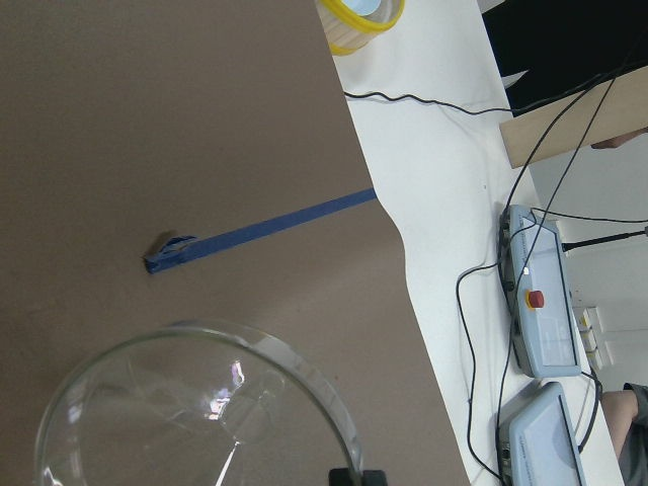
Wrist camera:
**Question:** Is the surface at (277,197) farther from the camera than the surface at (83,281), or is it the other way around?
**Answer:** the surface at (277,197)

**Question:** Is the surface at (85,26) farther from the camera than the surface at (262,193), or is it the other way around?
**Answer:** the surface at (262,193)

**Question:** Is the surface at (473,353) farther from the camera than the surface at (256,303), or is it the other way around?
**Answer:** the surface at (473,353)

